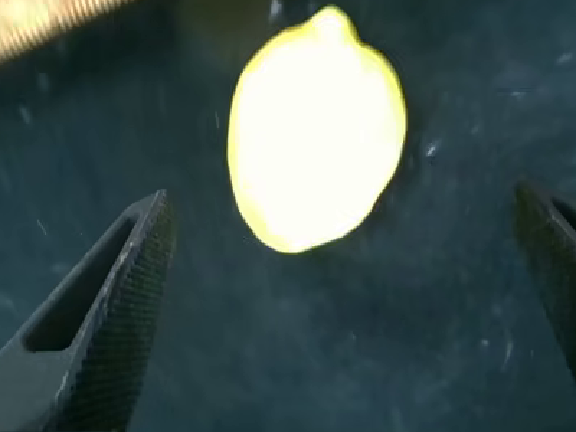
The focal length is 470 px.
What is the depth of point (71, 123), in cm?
20.0
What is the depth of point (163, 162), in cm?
20.5
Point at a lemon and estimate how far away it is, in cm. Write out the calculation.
Position in the image: (316, 128)
Edge pixels: (236, 203), (390, 63)
Size in pixels = sqrt((390 - 236)^2 + (203 - 63)^2) = 208 px
Physical size: about 7.3 cm
Distance = focal length * physical size / size in pixels = 470 * 7.3 / 208 = 16.5 cm
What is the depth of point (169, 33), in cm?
19.3
